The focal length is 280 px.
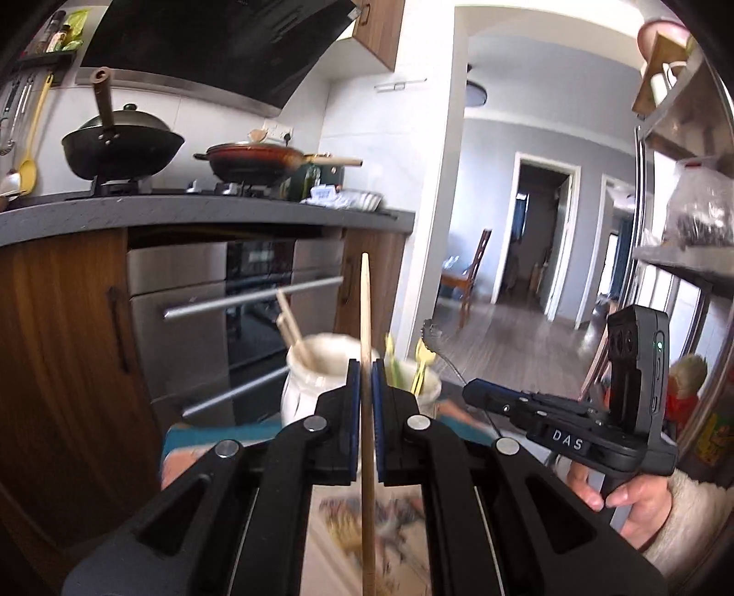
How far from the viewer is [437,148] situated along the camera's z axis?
1020mm

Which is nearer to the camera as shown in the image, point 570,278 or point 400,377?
point 400,377

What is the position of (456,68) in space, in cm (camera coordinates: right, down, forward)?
(43.5, -109.3, 93.7)

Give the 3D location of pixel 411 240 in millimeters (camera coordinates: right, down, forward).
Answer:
(204, -254, 1170)

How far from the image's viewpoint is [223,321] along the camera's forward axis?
53.3 cm

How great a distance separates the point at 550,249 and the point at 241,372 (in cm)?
505.0

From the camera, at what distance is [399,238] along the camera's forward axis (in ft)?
3.713

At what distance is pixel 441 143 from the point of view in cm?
100.7

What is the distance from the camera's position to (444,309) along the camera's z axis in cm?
285.8

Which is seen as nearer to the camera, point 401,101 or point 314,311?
point 314,311

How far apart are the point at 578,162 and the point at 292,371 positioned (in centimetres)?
403.6

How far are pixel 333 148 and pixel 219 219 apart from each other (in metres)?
1.073

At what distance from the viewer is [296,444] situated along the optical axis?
6.9 cm

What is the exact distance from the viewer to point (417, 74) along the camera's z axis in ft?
3.191

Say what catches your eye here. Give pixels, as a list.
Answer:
- single wooden chopstick (366,303)

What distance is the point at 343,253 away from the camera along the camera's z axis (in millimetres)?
828

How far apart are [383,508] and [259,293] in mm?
453

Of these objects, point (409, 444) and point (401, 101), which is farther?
point (401, 101)
